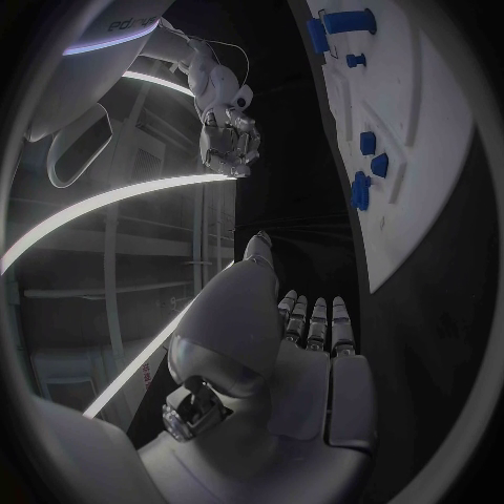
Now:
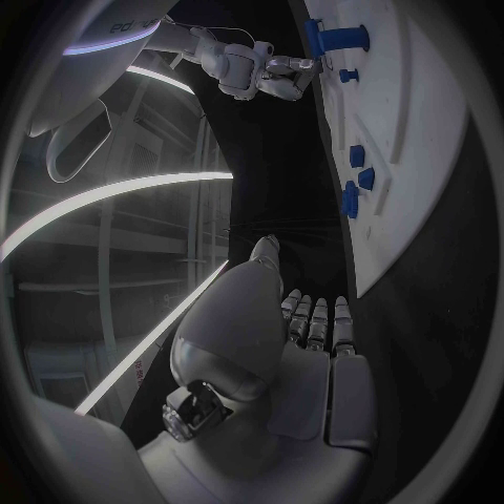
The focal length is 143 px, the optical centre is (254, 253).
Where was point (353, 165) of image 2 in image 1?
[364, 152]
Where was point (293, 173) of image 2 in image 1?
[297, 171]
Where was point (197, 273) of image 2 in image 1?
[203, 275]
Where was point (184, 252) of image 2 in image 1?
[189, 255]
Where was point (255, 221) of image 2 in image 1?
[260, 220]
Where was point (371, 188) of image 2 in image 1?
[384, 175]
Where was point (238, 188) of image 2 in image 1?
[242, 189]
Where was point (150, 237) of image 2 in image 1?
[155, 241]
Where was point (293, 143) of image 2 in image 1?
[296, 140]
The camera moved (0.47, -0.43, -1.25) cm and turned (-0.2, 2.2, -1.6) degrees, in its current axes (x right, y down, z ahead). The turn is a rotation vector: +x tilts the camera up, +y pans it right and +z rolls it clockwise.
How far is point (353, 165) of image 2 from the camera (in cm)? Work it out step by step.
In image 1: (364, 152)
Lens distortion: too large to triangulate
Estimated depth ≈ 14.7 cm
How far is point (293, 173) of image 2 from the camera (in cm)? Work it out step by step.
In image 1: (297, 171)
Lens distortion: too large to triangulate
Estimated depth ≈ 116.6 cm
